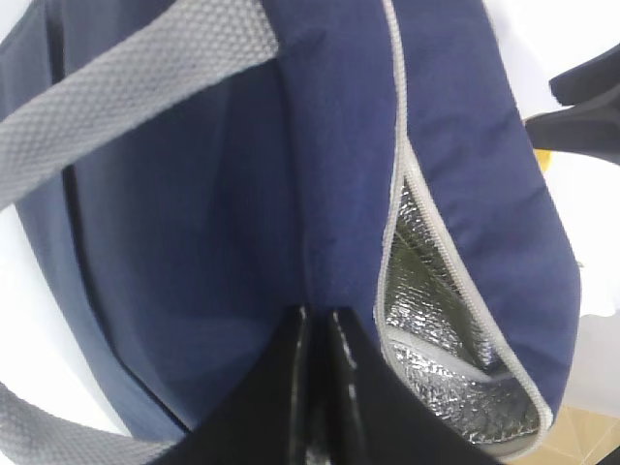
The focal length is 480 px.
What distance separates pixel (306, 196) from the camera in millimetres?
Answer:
It's 110 mm away.
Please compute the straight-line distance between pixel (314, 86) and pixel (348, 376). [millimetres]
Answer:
About 60 mm, straight-line.
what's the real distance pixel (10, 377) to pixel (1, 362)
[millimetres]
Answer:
8 mm
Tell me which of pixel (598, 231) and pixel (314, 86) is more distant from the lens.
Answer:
Pixel (598, 231) is further.
